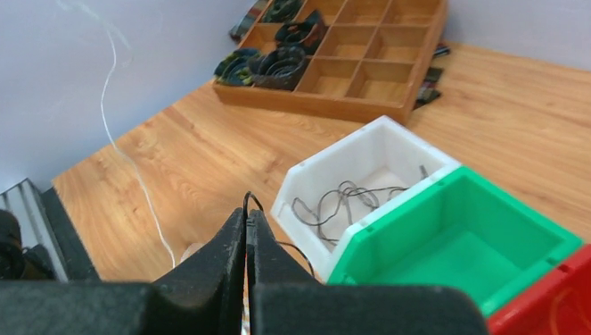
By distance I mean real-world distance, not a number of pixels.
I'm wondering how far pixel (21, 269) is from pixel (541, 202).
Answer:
23.5 in
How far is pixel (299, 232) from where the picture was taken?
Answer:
17.0 in
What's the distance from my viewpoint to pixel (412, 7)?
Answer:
27.3 in
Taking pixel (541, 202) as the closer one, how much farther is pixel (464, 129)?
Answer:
4.2 in
